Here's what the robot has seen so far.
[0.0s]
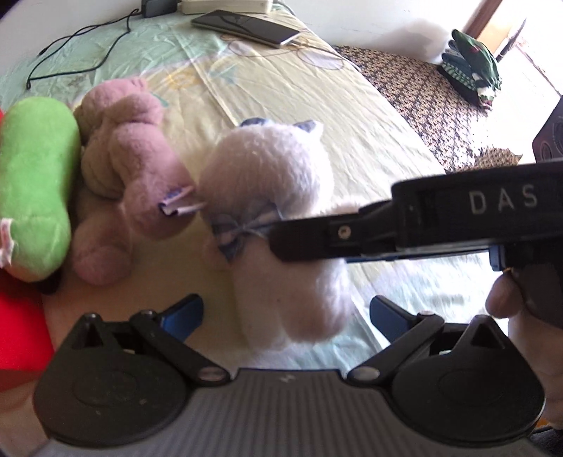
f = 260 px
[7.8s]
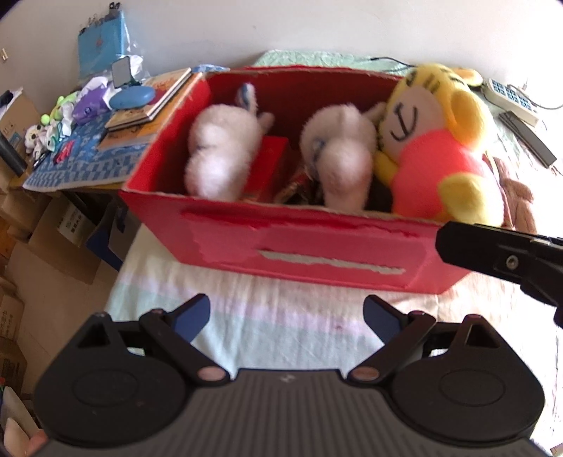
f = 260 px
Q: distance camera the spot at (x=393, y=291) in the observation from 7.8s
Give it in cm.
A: approximately 24.5 centimetres
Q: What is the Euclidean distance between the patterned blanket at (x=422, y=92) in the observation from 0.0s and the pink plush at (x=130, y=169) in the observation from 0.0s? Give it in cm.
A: approximately 74.8 centimetres
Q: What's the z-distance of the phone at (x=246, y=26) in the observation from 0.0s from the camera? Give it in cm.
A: approximately 29.3 centimetres
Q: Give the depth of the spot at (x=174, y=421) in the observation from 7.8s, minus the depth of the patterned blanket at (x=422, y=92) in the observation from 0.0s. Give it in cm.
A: -54.6 centimetres
